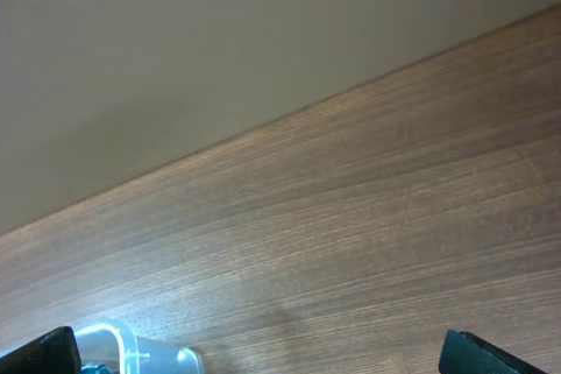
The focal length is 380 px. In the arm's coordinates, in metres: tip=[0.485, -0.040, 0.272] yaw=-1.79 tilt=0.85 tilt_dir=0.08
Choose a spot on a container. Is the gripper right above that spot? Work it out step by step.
Container: pixel (151, 373)
Where the gripper would land: (367, 355)
Error right in the image ≈ -0.160 m
Error up in the image ≈ -0.015 m
Image right, in the arm's axes = (cos(yaw), sin(yaw)) = (cos(-1.79), sin(-1.79)) = (-0.217, -0.976)
Image up, in the arm's axes = (-sin(yaw), cos(yaw)) = (0.976, -0.217)
Move = error right * image right + error up * image up = -0.160 * (-0.217, -0.976) + (-0.015) * (0.976, -0.217) = (0.020, 0.159) m
New position = tip + move = (0.485, -0.040) + (0.020, 0.159) = (0.505, 0.119) m
Distance to move = sqrt(0.020^2 + 0.159^2) = 0.160 m
Lined up (within 0.02 m)? 0.160 >= 0.02, so no
